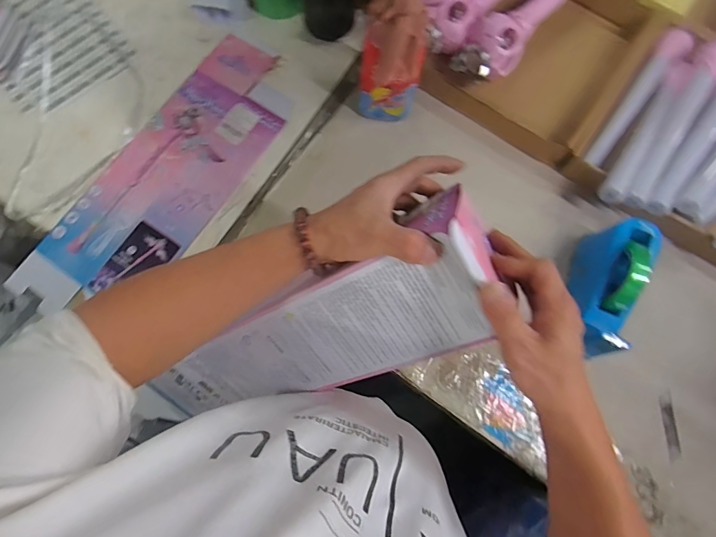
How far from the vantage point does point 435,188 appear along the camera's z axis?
37.1 cm

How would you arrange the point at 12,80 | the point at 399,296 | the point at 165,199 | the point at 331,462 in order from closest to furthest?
the point at 331,462, the point at 399,296, the point at 165,199, the point at 12,80

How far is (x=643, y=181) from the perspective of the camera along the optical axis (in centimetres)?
62.5

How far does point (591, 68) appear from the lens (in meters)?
0.75

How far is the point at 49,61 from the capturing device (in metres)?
0.74

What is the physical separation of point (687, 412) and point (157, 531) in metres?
0.72

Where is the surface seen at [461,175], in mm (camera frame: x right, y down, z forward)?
(198, -178, 754)

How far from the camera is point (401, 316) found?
33.6 cm

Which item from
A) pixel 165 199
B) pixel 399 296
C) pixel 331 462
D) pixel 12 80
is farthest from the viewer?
pixel 12 80

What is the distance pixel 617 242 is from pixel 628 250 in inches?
1.00

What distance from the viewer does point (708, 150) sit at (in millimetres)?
630

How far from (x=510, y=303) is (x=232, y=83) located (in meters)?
0.67

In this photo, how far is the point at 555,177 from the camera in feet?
2.26

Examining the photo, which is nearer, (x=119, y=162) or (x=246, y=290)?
(x=246, y=290)

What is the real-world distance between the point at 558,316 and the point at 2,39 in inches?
40.52

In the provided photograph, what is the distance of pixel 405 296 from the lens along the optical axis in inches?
12.80

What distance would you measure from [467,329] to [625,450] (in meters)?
0.47

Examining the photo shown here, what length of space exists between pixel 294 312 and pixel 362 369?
0.284 feet

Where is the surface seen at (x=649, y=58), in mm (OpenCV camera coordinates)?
(523, -377, 707)

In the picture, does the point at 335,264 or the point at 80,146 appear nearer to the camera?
the point at 335,264

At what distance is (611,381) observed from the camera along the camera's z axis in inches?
26.08

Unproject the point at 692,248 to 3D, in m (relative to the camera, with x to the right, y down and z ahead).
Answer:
(0.569, -0.033, 0.672)

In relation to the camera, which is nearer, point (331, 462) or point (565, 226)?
point (331, 462)
